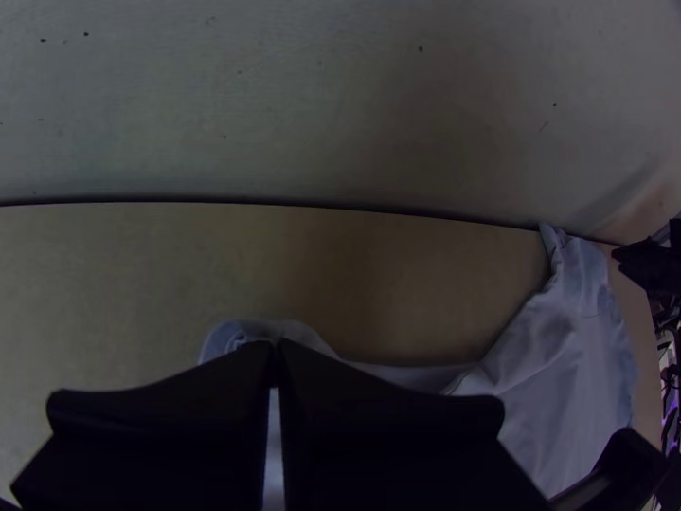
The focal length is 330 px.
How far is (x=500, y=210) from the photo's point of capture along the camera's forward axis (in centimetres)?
34.2

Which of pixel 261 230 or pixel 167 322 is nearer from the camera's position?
pixel 167 322

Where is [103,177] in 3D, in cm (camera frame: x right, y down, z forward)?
(-18.1, -6.3, 20.2)

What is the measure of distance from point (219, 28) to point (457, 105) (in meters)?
0.165

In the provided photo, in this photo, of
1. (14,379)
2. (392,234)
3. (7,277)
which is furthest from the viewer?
(392,234)

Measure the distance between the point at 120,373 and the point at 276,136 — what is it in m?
0.189

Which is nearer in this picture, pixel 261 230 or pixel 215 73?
pixel 215 73

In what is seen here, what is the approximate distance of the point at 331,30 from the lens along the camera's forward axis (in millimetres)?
149

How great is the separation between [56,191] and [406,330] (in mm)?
314

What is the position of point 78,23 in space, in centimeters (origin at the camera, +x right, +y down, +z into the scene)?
(-12.8, -12.7, 9.6)

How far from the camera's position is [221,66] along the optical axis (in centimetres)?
15.5

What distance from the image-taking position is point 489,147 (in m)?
0.251

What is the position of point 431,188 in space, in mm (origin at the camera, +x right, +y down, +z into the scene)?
(86, -61, 292)

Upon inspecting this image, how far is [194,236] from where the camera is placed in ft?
0.726

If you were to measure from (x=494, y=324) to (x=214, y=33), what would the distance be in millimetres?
321

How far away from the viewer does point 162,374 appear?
172mm

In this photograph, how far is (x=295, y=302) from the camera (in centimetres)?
22.7

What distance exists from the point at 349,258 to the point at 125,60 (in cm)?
21.1

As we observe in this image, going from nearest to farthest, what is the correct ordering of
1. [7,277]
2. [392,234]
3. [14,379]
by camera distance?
[14,379] → [7,277] → [392,234]

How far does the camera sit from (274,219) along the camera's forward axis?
25.1cm

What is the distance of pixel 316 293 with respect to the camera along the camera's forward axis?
23.6 centimetres

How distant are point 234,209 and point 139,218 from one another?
2.93 inches

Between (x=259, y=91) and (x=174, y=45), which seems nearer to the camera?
(x=174, y=45)
